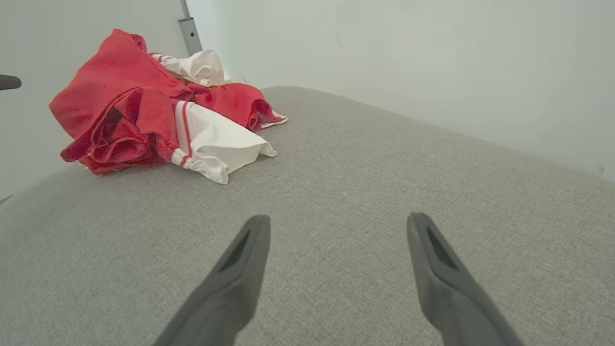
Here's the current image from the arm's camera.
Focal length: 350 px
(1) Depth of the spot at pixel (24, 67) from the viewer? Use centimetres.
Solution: 91.5 centimetres
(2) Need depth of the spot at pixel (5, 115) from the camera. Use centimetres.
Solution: 92.0 centimetres
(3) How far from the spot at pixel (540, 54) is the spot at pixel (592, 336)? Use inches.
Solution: 17.9 inches
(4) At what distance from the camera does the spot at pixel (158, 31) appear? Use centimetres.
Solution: 108.2 centimetres
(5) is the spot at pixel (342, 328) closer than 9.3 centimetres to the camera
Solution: no
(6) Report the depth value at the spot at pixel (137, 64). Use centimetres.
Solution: 44.9 centimetres
